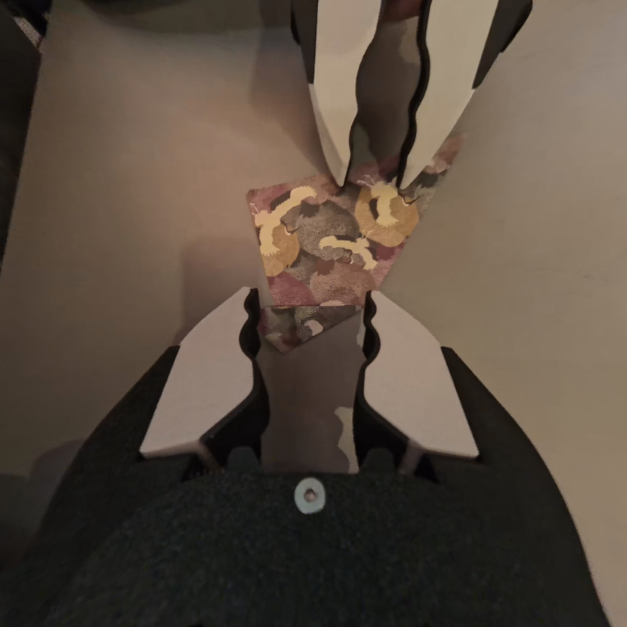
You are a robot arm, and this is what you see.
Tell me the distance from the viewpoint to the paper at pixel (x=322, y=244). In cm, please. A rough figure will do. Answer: 17 centimeters
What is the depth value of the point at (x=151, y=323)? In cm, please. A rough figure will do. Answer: 17 centimeters
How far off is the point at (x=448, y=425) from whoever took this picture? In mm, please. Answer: 66 millimeters
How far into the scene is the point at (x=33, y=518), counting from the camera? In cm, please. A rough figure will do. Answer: 16 centimeters
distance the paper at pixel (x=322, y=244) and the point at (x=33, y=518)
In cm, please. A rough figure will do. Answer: 25 centimeters
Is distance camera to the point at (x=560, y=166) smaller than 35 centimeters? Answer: yes
